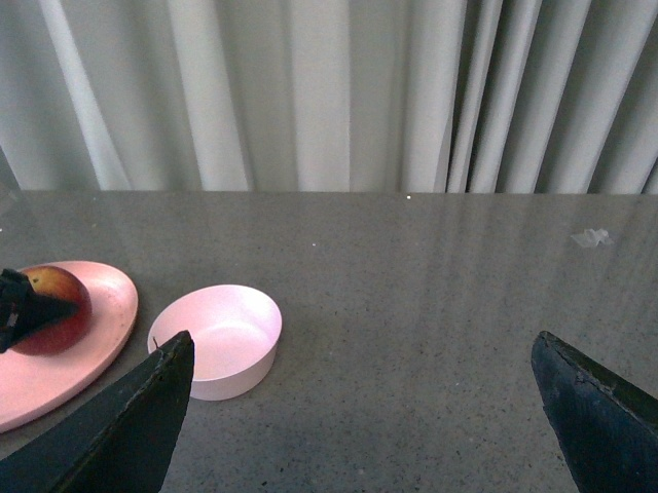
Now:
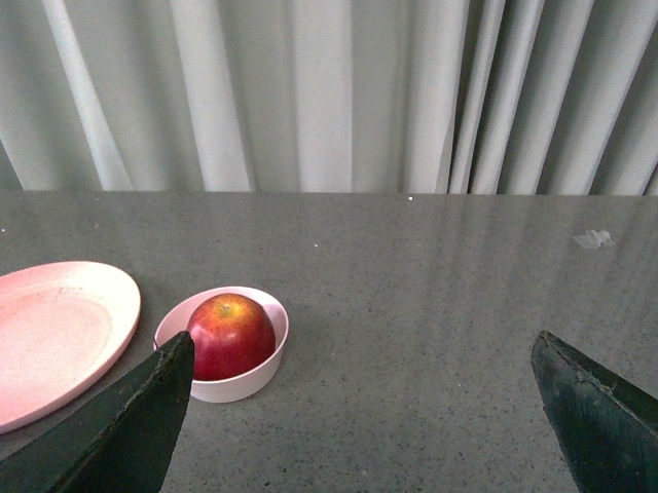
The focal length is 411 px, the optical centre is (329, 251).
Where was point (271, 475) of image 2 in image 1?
[268, 474]
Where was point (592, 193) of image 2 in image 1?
[591, 192]
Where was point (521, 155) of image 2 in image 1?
[519, 154]
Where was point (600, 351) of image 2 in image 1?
[598, 350]
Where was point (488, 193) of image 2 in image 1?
[487, 192]
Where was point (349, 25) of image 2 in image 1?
[346, 23]
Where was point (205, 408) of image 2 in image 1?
[201, 407]
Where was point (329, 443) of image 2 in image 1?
[326, 442]
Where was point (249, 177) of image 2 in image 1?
[247, 176]
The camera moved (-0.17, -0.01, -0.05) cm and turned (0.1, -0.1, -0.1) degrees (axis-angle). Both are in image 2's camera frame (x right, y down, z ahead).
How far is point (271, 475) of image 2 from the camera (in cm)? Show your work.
Match in image 1: (268, 474)
Lens distortion: small
Without the rotation = (268, 474) rotated by (-0.1, 0.1, 0.1) degrees = (268, 475)
Shift in x = 268 − 271 = -3 px, too small to triangulate
Estimated depth ≈ 30.3 cm
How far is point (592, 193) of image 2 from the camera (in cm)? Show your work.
Match in image 1: (591, 192)
Lens distortion: small
Without the rotation = (591, 192) rotated by (-0.1, 0.1, 0.1) degrees = (592, 193)
Shift in x = 592 − 592 = 0 px, too small to triangulate
Estimated depth ≈ 72.2 cm
